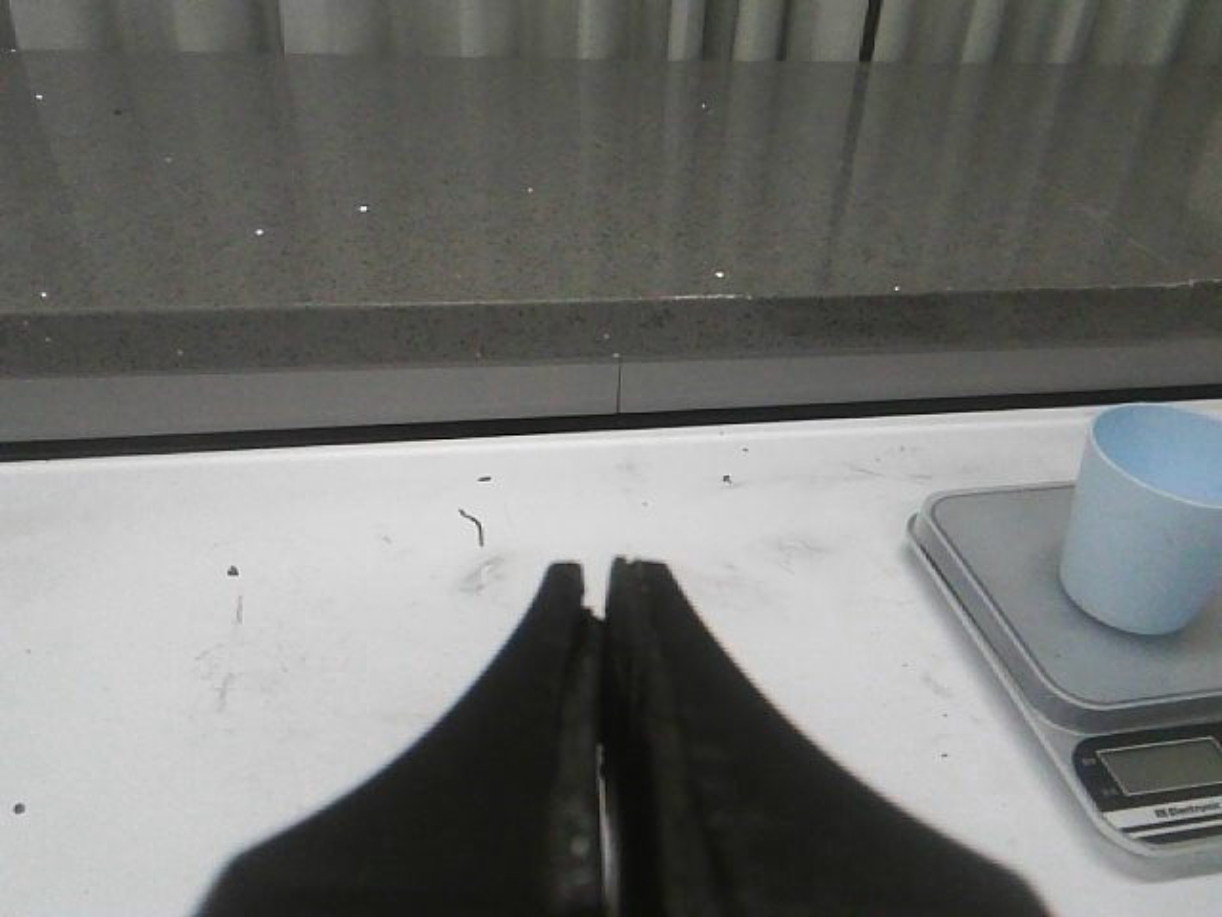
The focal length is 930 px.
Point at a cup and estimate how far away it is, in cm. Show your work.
Location: (1142, 535)
Edge pixels: (1140, 404), (1140, 633)
Span in pixels = 633 - 404 = 229 px
True span ≈ 10.0 cm
Distance from the camera = focal length × true span / span in pixels = 930 × 10.0 / 229 = 40.6 cm
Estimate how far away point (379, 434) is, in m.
0.586
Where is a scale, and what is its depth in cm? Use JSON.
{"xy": [1121, 707], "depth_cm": 38.7}
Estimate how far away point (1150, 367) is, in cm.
65.0
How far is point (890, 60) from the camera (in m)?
1.145
